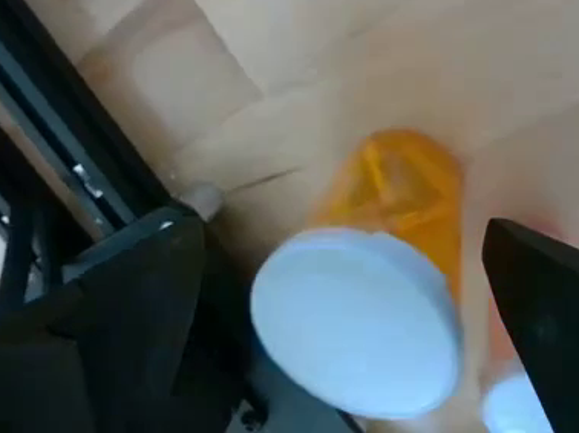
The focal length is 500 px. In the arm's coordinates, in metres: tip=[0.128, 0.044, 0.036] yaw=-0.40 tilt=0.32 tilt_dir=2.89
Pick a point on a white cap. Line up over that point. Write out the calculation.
White cap: pixel (356, 323)
Where the gripper would land: (342, 248)
Offset right in the image ≈ 0.006 m
Offset up in the image ≈ -0.009 m
Image right, in the arm's axes = (cos(yaw), sin(yaw)) = (cos(-0.40), sin(-0.40)) = (0.921, -0.389)
Image up, in the arm's axes = (-sin(yaw), cos(yaw)) = (0.389, 0.921)
Move = offset right × image right + offset up × image up = 0.006 × (0.921, -0.389) + (-0.009) × (0.389, 0.921) = (0.002, -0.011) m
New position = tip + move = (0.128, 0.044) + (0.002, -0.011) = (0.130, 0.033) m
Length of the move = √(0.002² + (-0.011)²) = 0.011 m
Lined up to begin with (within 0.02 m)? 0.011 < 0.02, so yes
